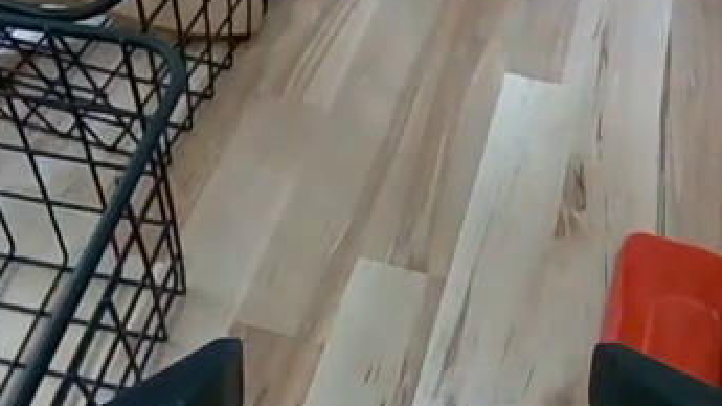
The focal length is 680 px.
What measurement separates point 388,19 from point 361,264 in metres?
0.18

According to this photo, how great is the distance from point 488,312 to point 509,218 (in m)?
0.06

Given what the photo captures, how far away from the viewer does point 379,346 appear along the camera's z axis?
0.978 feet

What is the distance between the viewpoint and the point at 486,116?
38.1 cm

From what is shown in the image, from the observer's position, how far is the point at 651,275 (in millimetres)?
306

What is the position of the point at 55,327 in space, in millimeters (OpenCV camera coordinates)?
(-83, 34, 181)

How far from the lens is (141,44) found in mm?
235

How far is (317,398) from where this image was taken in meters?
0.28

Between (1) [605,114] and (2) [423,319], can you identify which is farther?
(1) [605,114]

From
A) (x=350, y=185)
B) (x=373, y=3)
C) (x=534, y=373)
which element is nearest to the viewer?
(x=534, y=373)

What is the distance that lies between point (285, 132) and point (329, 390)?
0.492ft

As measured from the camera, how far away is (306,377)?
289 millimetres

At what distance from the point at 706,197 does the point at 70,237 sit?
321 millimetres

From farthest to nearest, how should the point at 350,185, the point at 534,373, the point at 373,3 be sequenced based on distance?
1. the point at 373,3
2. the point at 350,185
3. the point at 534,373

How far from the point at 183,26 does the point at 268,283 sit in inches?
6.74

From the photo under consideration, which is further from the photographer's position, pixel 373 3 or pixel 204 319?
pixel 373 3

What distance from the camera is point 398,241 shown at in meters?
0.33

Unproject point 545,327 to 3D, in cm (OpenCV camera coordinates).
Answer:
(8.3, 5.7, 30.3)

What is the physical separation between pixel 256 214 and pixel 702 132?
0.800 ft

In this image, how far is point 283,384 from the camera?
0.945ft

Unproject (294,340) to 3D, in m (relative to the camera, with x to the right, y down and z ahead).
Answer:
(-0.030, 0.062, 0.301)

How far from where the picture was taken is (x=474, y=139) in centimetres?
37.0
